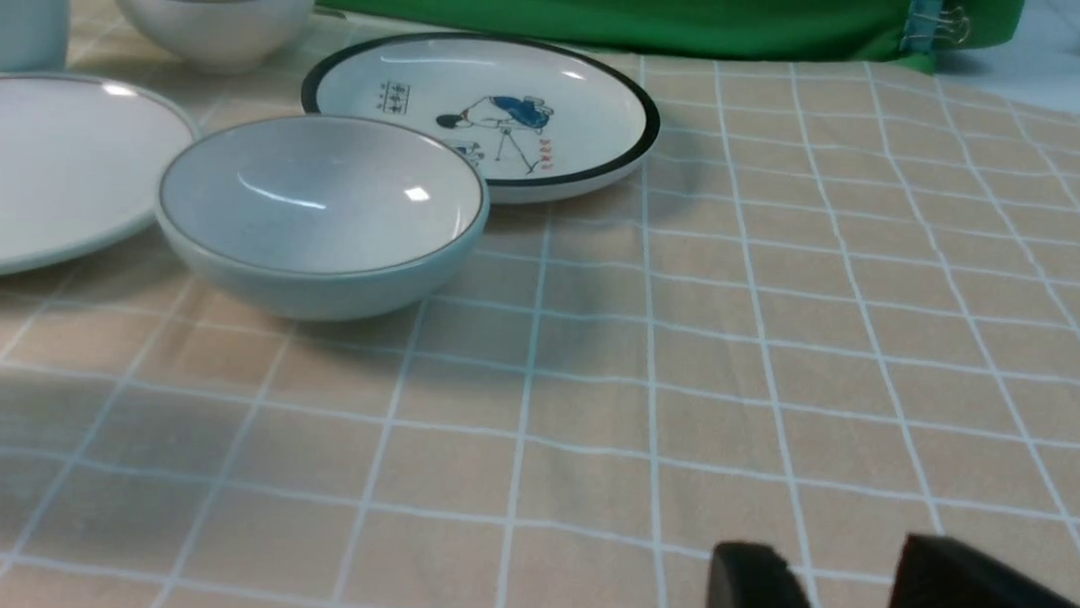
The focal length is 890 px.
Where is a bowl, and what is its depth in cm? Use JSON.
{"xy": [322, 209], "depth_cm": 40.7}
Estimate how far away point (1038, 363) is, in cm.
38.2
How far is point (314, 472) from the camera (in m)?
0.301
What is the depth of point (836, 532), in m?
0.301
